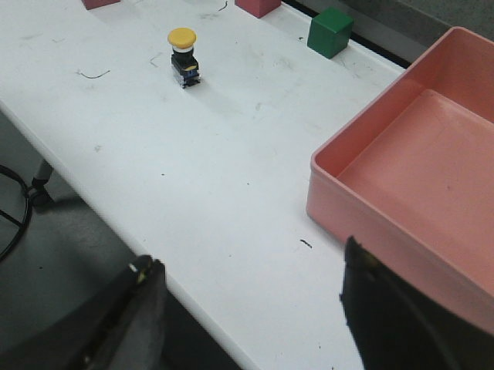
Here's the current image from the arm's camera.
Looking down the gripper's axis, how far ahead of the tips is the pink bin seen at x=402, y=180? ~34.8 cm
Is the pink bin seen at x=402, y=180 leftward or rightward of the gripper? Right
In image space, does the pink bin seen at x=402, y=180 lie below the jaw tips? No
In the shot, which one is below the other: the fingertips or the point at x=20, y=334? The point at x=20, y=334
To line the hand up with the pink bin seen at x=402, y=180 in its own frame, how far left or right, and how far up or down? 19.1 cm to the right and 10.2 cm down
